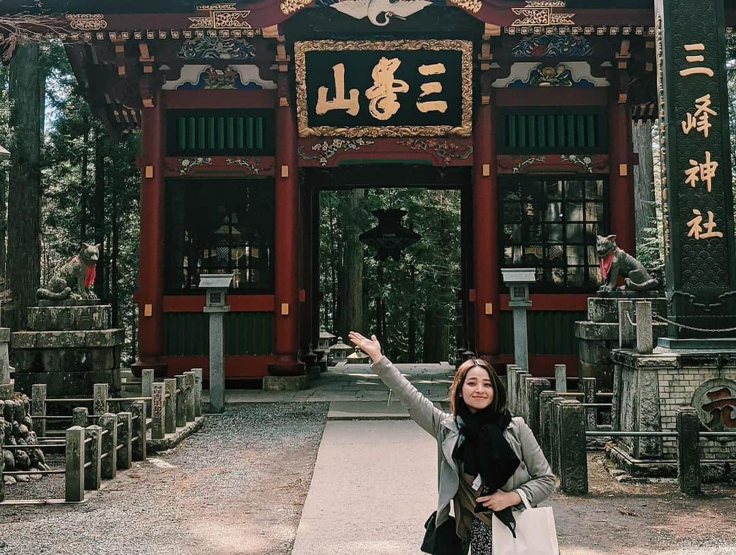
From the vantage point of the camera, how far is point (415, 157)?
13.5 meters

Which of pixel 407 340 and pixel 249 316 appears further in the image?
pixel 407 340

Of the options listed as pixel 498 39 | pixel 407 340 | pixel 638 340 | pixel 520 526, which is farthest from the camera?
pixel 407 340

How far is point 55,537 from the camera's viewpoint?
5.24m

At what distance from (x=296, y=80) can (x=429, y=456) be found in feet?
26.1

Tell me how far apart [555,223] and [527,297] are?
10.8ft

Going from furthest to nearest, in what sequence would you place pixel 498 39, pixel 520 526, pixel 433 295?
pixel 433 295 → pixel 498 39 → pixel 520 526

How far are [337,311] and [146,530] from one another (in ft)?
81.9

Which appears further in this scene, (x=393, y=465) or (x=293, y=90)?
(x=293, y=90)

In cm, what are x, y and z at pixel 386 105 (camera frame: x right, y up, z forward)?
(33, 315, 1327)

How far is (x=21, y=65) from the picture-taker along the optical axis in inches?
730

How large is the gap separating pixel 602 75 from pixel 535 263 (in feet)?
12.4

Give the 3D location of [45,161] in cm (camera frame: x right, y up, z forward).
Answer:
(-899, 323, 2014)

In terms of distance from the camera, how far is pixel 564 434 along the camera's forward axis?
21.2 ft

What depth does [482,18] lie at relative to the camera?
12.5 metres

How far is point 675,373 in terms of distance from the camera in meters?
7.15

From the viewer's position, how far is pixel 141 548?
4973 millimetres

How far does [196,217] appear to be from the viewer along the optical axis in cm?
1360

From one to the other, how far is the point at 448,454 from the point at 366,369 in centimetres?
1541

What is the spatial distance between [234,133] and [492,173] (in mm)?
4895

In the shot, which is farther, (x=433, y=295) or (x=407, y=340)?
(x=407, y=340)

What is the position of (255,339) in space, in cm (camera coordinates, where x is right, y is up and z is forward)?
(-209, -116, 1347)

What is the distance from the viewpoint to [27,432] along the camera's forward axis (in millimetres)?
7707
